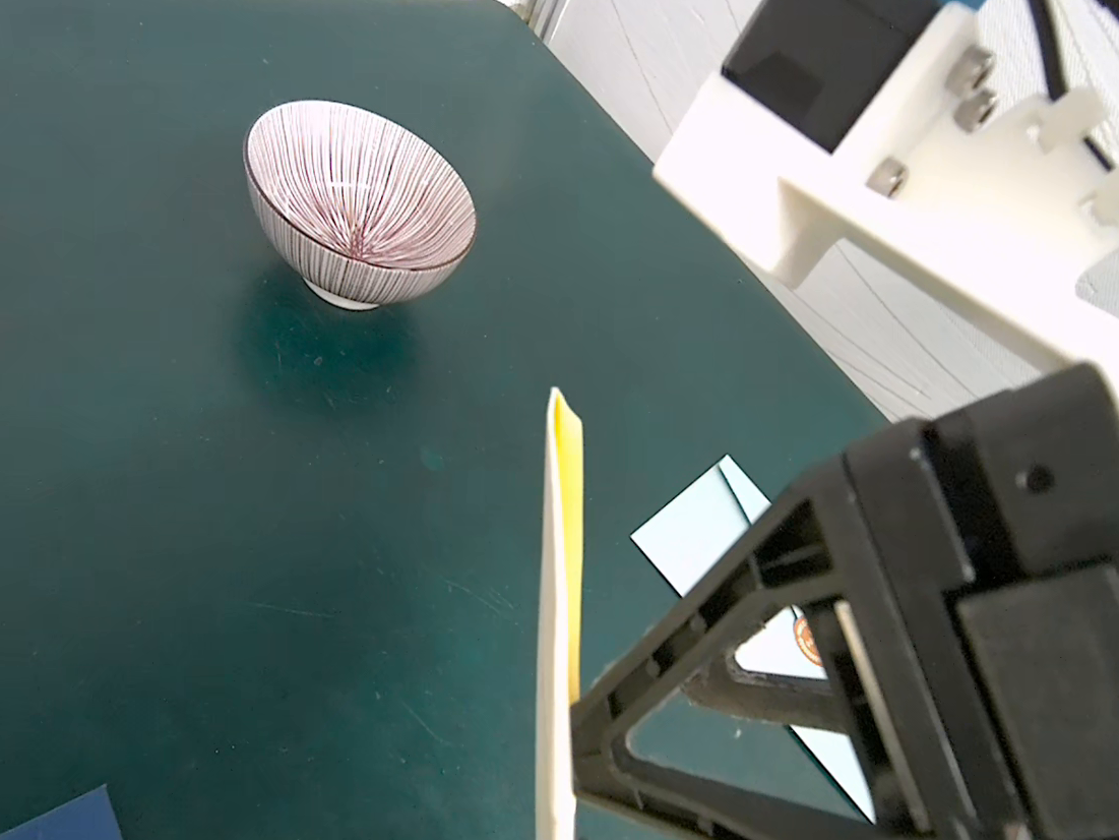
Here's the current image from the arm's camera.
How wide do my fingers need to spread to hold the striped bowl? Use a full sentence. A grasp on the striped bowl requires a jaw opening of about 11.2cm.
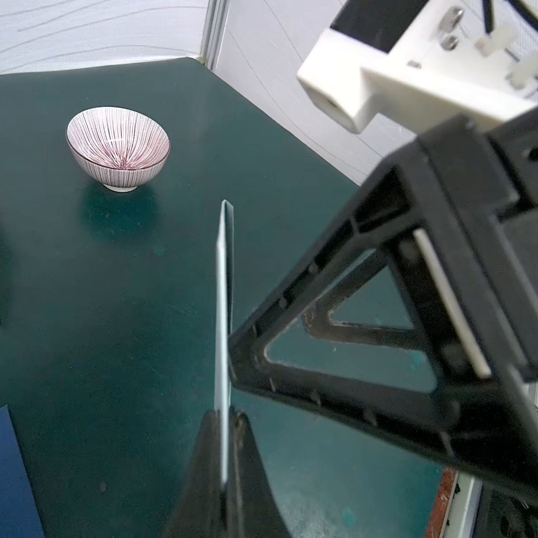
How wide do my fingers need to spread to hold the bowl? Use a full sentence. A grasp on the bowl requires a jaw opening of about 11.2cm.
